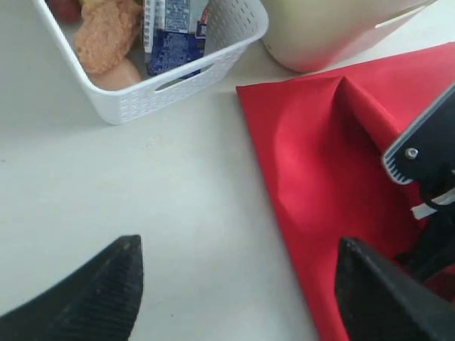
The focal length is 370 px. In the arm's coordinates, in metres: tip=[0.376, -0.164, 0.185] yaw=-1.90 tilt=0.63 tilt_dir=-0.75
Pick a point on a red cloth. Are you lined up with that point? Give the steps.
Red cloth: pixel (322, 127)
Where the gripper would land if lowered straight down: (170, 250)
Gap right in the image ≈ 0.141 m
Gap up in the image ≈ 0.118 m
Image right, in the arm's axes = (cos(yaw), sin(yaw)) = (cos(-1.90), sin(-1.90)) = (-0.323, -0.946)
Image up, in the arm's axes = (-sin(yaw), cos(yaw)) = (0.946, -0.323)
Move = gap right · image right + gap up · image up = 0.141 · (-0.323, -0.946) + 0.118 · (0.946, -0.323) = (0.066, -0.171) m
Goal = tip + move = (0.376, -0.164) + (0.066, -0.171) = (0.442, -0.335) m
Length of the move = √(0.066² + (-0.171)²) = 0.183 m
Lined up (within 0.02 m)? 0.183 ≥ 0.02, so no
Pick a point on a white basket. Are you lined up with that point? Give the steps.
White basket: pixel (238, 22)
Where the gripper would land if lowered straight down: (170, 250)
Gap right in the image ≈ 0.040 m
Gap up in the image ≈ 0.184 m
Image right, in the arm's axes = (cos(yaw), sin(yaw)) = (cos(-1.90), sin(-1.90)) = (-0.323, -0.946)
Image up, in the arm's axes = (-sin(yaw), cos(yaw)) = (0.946, -0.323)
Move = gap right · image right + gap up · image up = 0.040 · (-0.323, -0.946) + 0.184 · (0.946, -0.323) = (0.161, -0.097) m
Goal = tip + move = (0.376, -0.164) + (0.161, -0.097) = (0.537, -0.261) m
Length of the move = √(0.161² + (-0.097)²) = 0.188 m
Lined up (within 0.02 m)? 0.188 ≥ 0.02, so no
